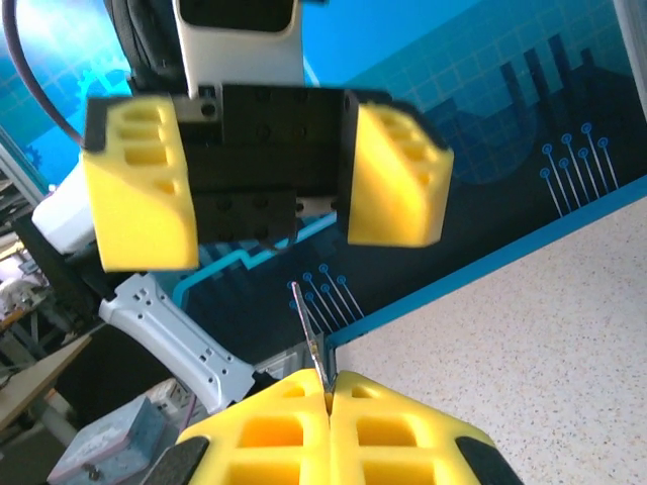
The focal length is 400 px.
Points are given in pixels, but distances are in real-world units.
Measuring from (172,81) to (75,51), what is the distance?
0.580 m

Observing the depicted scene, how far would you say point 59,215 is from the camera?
1.250 ft

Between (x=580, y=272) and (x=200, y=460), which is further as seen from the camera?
(x=580, y=272)

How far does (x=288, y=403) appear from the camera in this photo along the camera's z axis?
7.5 centimetres

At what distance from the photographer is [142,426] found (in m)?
0.742

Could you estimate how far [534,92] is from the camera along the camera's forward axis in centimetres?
67.9

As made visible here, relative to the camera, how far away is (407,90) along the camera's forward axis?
67.5 cm

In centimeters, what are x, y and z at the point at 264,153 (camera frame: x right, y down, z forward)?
(-2.6, -4.0, 17.0)

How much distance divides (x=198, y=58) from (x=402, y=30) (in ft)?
1.935

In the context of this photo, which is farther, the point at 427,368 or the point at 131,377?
the point at 131,377

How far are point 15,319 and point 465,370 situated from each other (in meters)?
6.026

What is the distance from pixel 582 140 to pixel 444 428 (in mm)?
810

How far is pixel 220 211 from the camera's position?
0.559 ft

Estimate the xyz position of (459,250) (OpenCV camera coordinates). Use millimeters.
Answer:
(263, 7, 774)

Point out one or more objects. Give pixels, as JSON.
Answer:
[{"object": "key", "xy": [313, 348]}]

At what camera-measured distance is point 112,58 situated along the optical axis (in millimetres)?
642

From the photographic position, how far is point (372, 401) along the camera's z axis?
7.5 centimetres

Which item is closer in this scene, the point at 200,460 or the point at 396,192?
the point at 200,460
